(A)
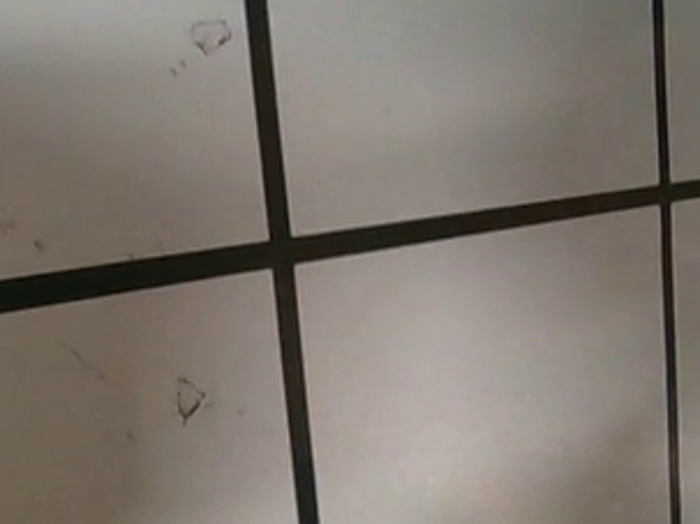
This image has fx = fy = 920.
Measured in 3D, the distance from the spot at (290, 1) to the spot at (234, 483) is 3 inches.
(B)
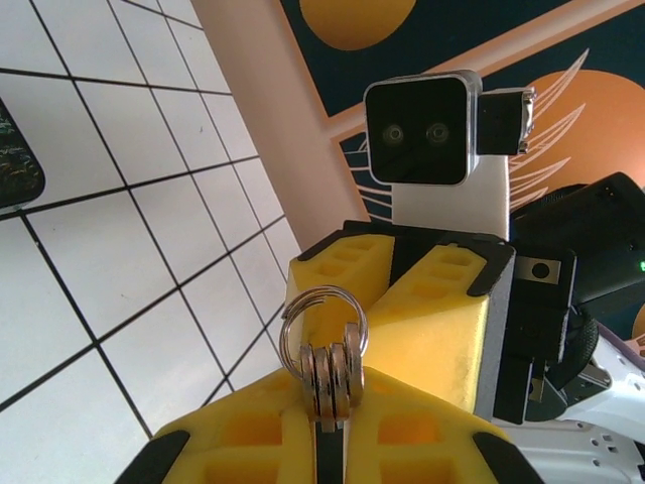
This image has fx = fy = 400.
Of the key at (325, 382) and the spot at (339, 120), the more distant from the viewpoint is the spot at (339, 120).
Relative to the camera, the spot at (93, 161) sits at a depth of 13 inches.
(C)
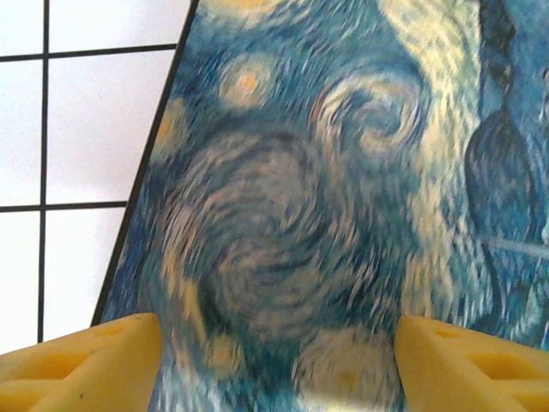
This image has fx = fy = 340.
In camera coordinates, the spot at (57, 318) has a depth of 8 inches.
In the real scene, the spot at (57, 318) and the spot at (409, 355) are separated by 8 inches, point to point.
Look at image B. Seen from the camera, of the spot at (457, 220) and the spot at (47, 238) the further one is the spot at (47, 238).
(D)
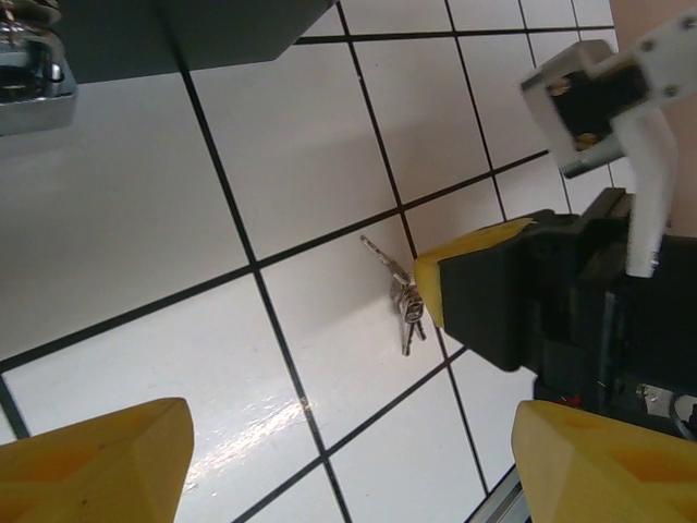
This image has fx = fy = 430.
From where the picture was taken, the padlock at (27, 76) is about 5 inches away.
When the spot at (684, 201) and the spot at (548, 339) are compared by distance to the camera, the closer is the spot at (548, 339).
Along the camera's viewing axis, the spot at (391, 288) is 10 inches out.
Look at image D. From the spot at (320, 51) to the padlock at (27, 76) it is 6 inches.
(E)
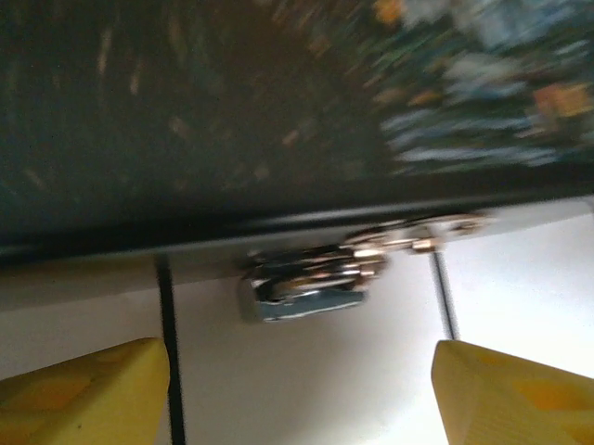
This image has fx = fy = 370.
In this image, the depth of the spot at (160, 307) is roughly 4 inches.
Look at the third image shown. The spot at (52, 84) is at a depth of 9 inches.
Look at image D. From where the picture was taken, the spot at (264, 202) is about 8 inches away.
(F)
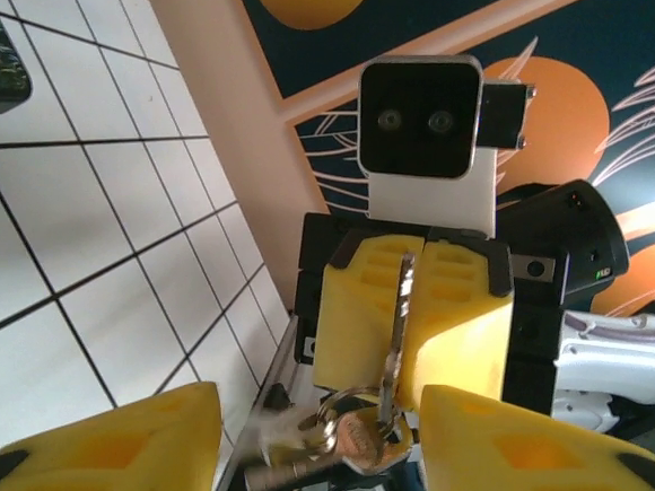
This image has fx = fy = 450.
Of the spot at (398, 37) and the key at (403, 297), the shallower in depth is the key at (403, 297).
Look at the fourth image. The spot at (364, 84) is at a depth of 10 inches.
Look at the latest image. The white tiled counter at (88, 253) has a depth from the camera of 12 inches.
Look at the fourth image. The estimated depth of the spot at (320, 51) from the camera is 9 inches.
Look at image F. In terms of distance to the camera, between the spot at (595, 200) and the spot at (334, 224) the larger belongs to the spot at (595, 200).
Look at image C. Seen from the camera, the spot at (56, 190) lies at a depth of 8 inches.
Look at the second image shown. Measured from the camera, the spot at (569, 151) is 22 inches away.
